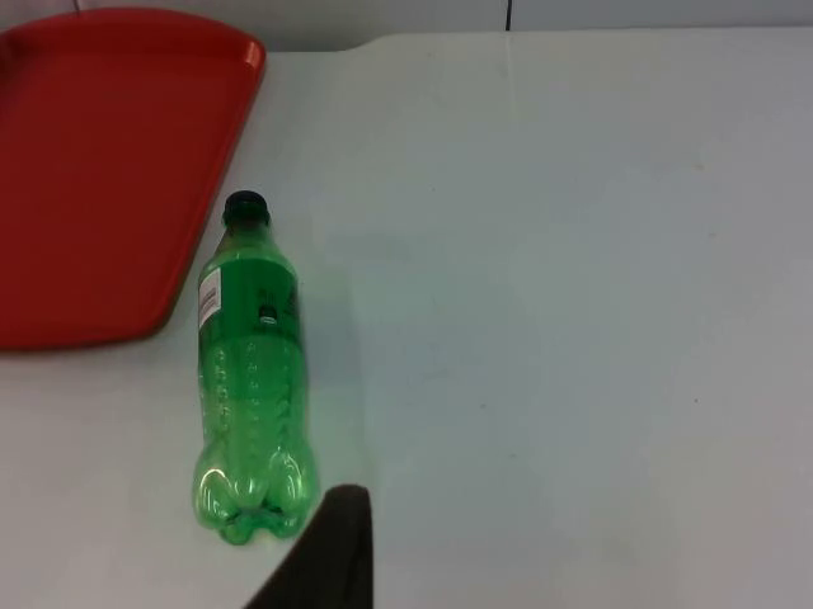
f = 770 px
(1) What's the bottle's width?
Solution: 0.058 m
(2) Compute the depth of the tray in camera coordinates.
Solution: 0.601 m
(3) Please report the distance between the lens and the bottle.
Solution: 0.405 m
